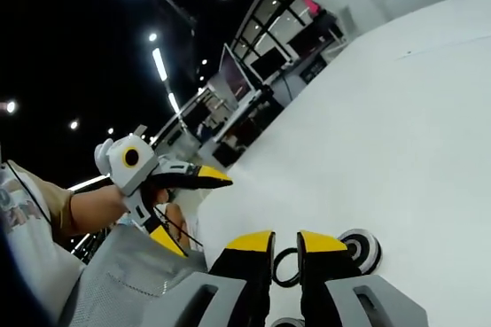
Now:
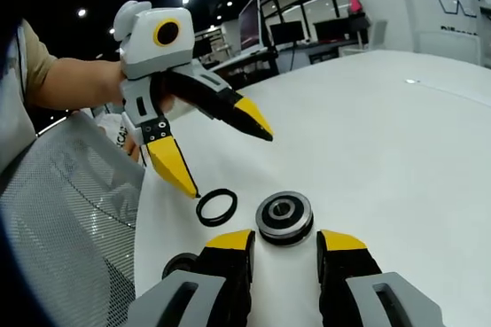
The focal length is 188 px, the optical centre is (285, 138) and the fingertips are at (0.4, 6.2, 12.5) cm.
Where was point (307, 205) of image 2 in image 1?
[370, 237]
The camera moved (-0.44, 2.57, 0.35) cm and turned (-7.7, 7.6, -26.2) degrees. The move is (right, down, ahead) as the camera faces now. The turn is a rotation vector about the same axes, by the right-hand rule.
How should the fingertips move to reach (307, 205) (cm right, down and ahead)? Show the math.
In image 1: (370, 237)
Lens distortion: too large to triangulate
Depth by eye: about 13.1 cm
Right of the camera: about 1.6 cm
Down from the camera: about 4.9 cm
Offset = (right, down, depth) - fingertips = (1.6, 4.9, 13.1) - (0.4, 6.2, 12.5) = (1.2, -1.3, 0.6) cm
Between the fingers? maybe
